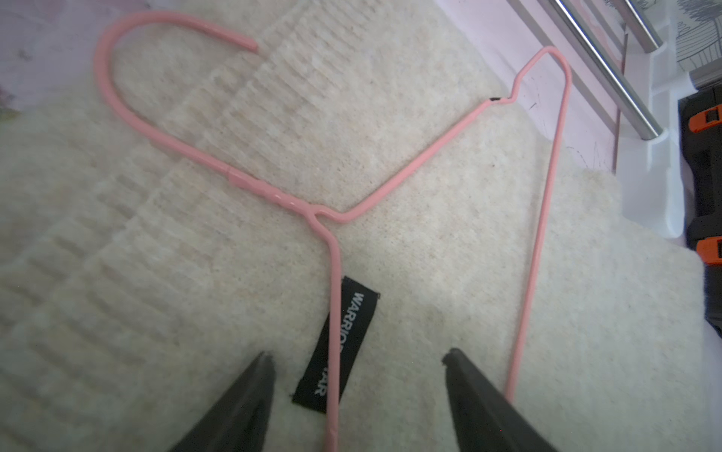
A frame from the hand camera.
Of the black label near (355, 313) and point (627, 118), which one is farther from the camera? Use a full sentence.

Checking point (627, 118) against the black label near (355, 313), the farther from the camera turns out to be point (627, 118).

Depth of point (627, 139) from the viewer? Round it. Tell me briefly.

The range from the camera to point (627, 139) is 30cm.

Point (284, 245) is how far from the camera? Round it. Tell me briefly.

From the lens, point (284, 245) is about 10cm away.

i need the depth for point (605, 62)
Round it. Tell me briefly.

Point (605, 62) has a depth from the camera of 25cm.

